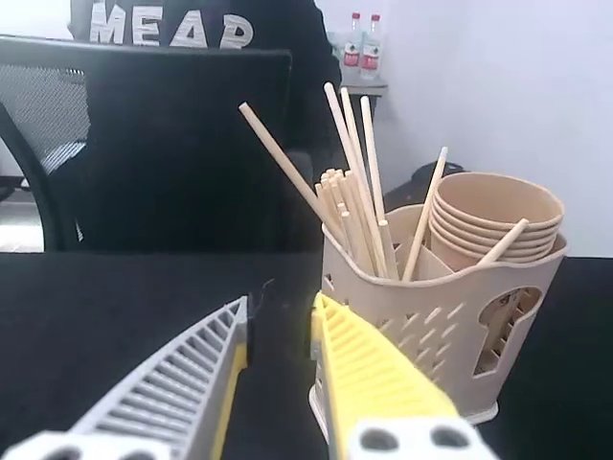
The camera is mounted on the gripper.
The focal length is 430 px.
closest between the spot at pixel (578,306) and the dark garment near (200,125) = The spot at pixel (578,306)
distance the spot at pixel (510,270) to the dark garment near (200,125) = 19.3 in
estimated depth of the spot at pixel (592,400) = 14.8 in
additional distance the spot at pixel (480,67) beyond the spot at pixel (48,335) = 28.0 in
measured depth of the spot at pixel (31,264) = 19.3 in
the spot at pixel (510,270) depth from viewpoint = 9.8 in
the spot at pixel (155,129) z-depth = 24.8 in
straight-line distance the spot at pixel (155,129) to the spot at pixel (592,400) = 23.6 in
